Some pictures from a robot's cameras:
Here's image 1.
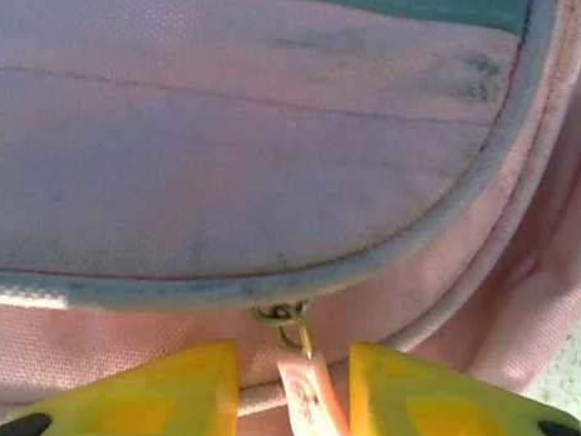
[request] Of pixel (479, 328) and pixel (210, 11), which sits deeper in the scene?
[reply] Pixel (479, 328).
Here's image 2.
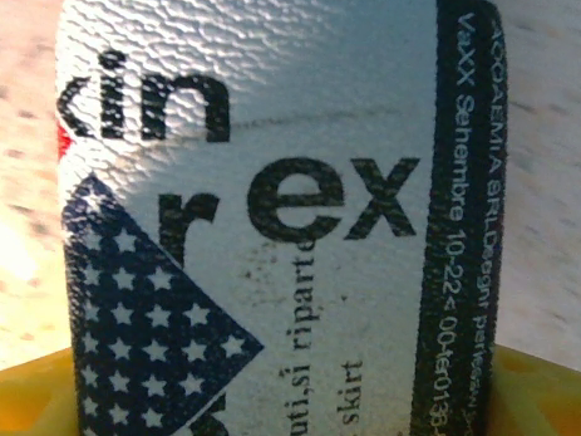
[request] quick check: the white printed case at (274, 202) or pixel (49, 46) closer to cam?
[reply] The white printed case at (274, 202).
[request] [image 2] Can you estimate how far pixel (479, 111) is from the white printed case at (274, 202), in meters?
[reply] 0.028 m.
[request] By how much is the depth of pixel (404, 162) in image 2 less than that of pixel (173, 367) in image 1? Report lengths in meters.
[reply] 0.021 m.
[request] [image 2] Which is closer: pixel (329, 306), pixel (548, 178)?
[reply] Pixel (329, 306).
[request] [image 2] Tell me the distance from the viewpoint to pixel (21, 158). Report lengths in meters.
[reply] 0.091 m.
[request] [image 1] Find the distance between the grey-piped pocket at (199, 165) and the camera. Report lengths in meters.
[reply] 0.072 m.
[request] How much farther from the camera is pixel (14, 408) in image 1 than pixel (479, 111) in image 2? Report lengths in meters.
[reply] 0.028 m.
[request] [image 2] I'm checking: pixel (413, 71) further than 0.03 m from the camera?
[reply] Yes.
